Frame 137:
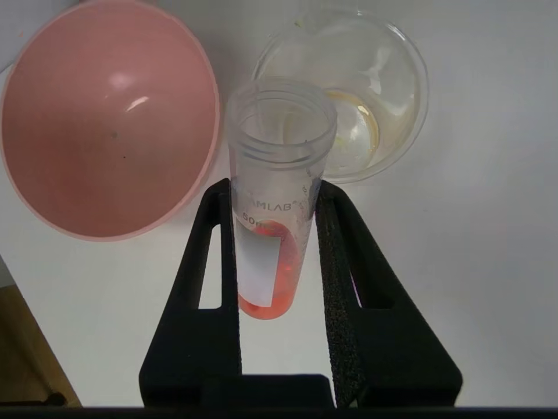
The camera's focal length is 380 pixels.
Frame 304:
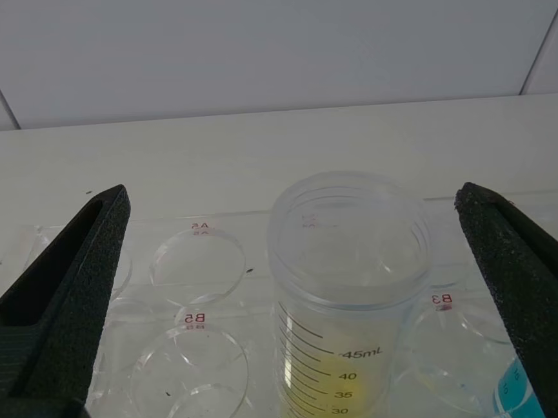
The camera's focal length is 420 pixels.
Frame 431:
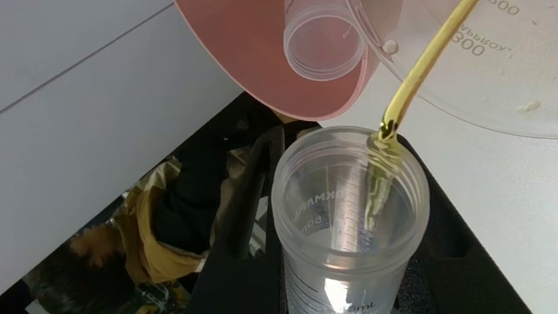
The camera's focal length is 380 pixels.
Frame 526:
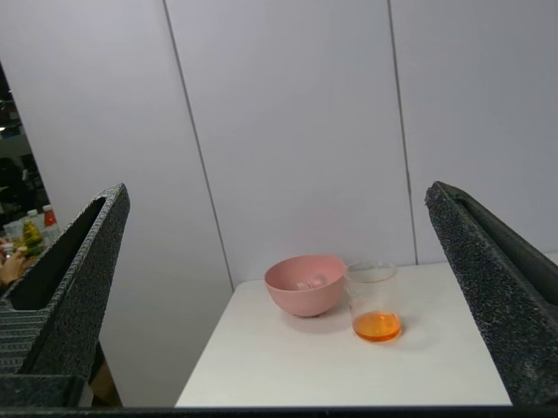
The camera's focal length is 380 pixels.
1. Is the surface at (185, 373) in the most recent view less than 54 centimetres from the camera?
no
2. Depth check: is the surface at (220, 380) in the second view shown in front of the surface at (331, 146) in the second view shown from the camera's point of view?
yes
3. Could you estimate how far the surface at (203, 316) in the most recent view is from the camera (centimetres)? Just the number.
91.4
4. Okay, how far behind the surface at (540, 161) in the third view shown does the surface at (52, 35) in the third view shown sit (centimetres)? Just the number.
8.6
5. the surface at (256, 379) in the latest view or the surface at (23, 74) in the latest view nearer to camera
surface at (256, 379) in the latest view
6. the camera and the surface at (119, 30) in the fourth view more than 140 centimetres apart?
no
